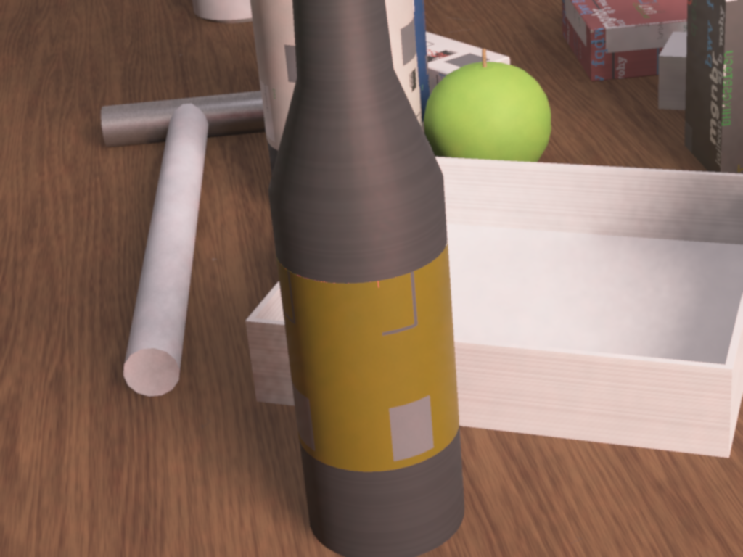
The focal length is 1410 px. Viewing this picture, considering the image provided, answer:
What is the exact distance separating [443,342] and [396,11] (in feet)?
0.985

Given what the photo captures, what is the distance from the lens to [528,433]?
0.583 metres

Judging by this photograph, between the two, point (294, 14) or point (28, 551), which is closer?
point (294, 14)

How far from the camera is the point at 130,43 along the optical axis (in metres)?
1.122

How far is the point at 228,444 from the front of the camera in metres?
0.594

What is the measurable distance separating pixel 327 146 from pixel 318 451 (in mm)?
117

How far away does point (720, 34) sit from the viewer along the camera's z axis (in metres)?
0.755

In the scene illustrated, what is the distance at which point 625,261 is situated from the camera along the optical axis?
2.323 ft

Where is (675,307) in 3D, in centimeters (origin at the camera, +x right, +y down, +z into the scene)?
(14.2, 1.4, 66.2)

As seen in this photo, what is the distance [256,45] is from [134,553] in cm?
33.0

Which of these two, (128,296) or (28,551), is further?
(128,296)

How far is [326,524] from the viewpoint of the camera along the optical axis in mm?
520

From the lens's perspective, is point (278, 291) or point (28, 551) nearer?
point (28, 551)

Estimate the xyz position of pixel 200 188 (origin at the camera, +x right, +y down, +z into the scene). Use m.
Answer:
(-0.098, -0.052, 0.811)

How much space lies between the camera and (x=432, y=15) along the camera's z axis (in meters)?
1.124

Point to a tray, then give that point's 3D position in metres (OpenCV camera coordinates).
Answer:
(583, 294), at (0.102, 0.008, 0.681)

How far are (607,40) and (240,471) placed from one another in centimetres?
48.5

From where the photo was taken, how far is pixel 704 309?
2.159ft
